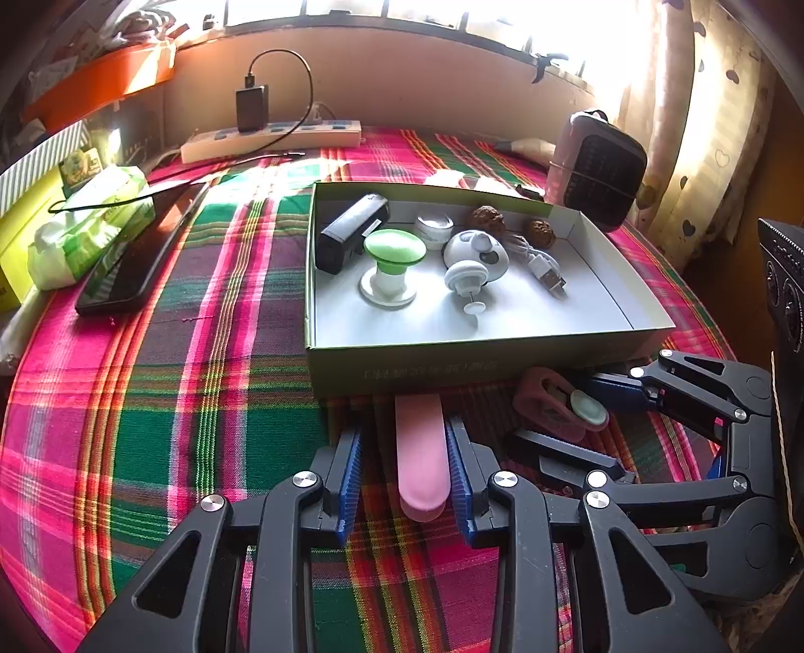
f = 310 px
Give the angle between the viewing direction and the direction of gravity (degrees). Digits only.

41

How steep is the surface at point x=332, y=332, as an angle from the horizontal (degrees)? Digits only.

3

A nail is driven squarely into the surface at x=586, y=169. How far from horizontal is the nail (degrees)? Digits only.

6

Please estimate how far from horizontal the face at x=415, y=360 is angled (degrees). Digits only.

90

